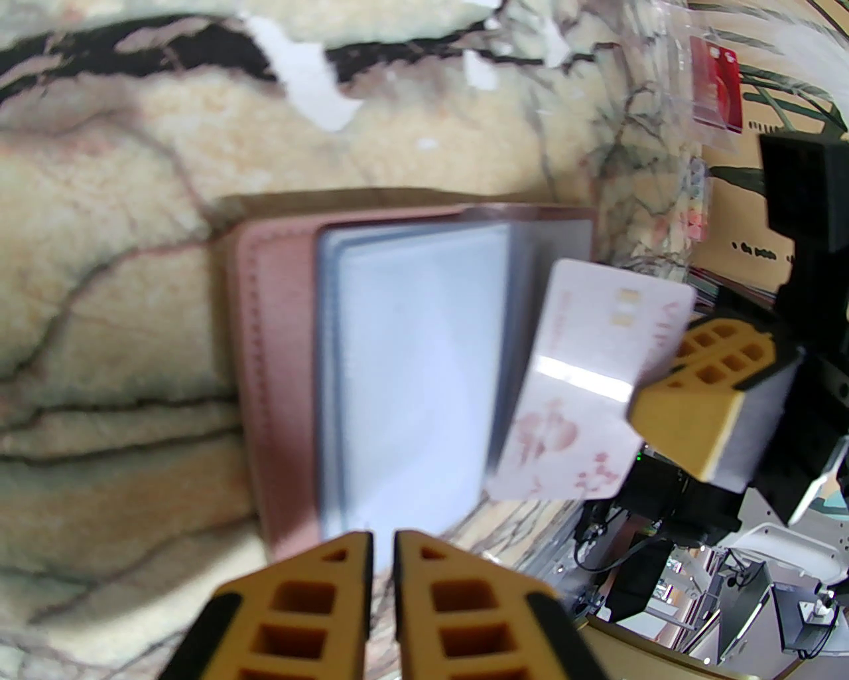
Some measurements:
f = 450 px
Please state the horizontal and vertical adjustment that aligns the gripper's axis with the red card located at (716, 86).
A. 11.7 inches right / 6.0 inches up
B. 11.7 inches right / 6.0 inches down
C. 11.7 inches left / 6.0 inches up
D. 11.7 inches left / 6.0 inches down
A.
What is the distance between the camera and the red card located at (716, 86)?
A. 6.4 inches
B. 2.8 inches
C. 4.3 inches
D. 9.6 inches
D.
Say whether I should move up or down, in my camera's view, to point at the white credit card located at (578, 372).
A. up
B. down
A.
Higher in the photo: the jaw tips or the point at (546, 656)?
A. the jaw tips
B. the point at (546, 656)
A.
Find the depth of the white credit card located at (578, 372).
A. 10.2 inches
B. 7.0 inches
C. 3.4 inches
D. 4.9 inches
D.
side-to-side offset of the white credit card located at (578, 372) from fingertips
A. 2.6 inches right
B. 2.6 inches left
A.
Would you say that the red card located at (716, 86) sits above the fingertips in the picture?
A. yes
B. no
A.
